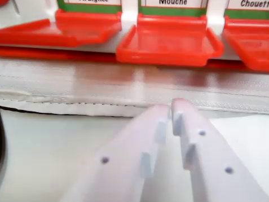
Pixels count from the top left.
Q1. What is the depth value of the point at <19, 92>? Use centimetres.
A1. The point at <19, 92> has a depth from the camera of 10.2 centimeters.

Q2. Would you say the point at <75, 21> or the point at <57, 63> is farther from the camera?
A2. Looking at the point at <75, 21> and the point at <57, 63>, the one further back is the point at <57, 63>.

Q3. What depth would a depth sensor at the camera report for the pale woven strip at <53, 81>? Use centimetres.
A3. From the lens, the pale woven strip at <53, 81> is about 9.8 centimeters away.

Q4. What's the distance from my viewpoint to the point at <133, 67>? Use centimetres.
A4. The image puts the point at <133, 67> at a depth of 9.0 centimeters.

